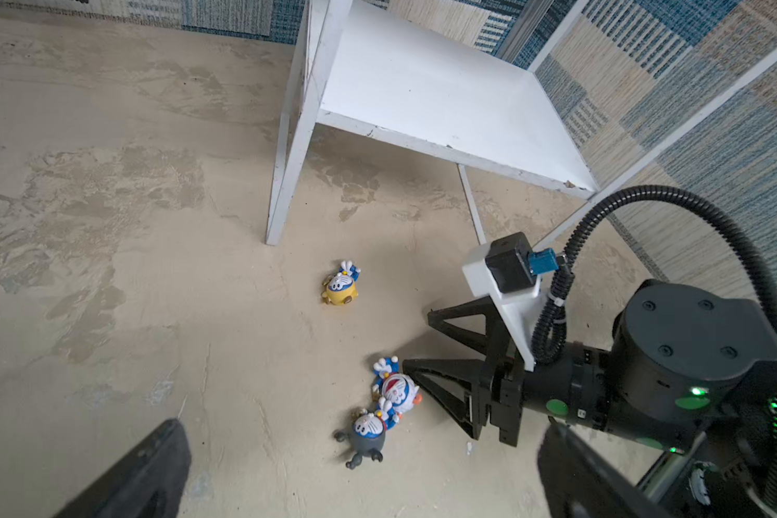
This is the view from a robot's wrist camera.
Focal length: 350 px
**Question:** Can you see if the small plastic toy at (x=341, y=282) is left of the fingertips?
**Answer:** yes

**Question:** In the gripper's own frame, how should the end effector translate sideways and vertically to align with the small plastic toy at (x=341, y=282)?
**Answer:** Shift 2.6 cm to the left and 9.5 cm down.

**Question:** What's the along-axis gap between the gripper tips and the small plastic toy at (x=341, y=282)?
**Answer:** Estimated 22.4 cm.

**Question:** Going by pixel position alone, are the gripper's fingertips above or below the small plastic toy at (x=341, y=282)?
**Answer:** The gripper's fingertips appear below the small plastic toy at (x=341, y=282) in the picture.

